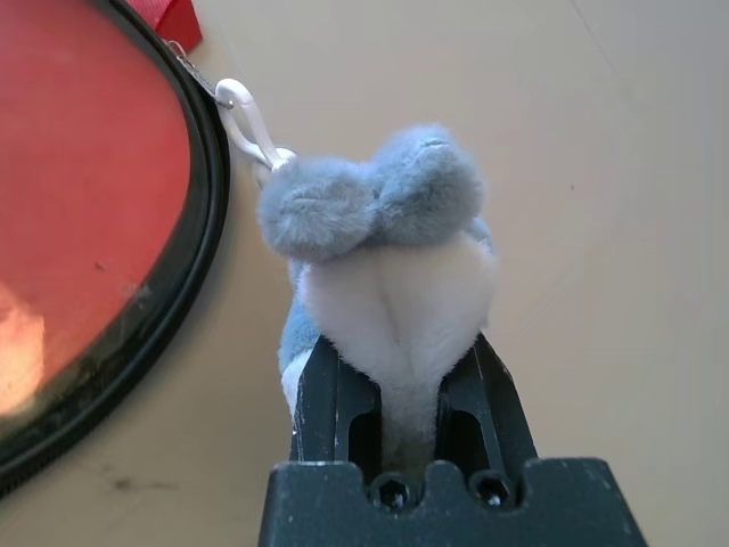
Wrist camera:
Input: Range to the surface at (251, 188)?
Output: 17.7cm
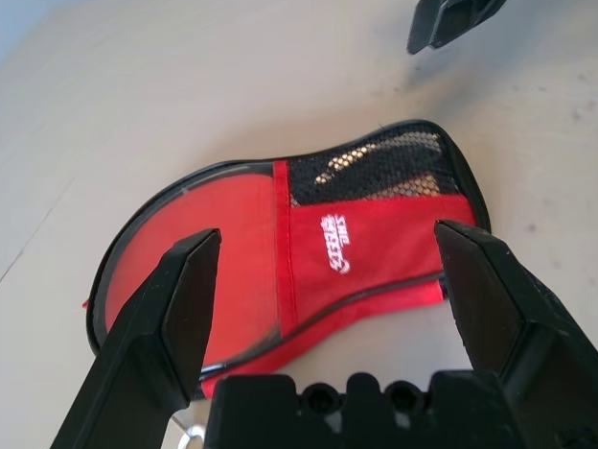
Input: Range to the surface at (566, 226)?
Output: 20.7cm
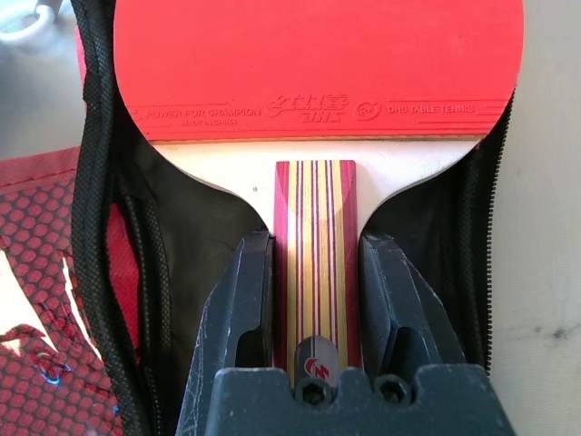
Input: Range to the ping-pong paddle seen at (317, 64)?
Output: 12.4cm
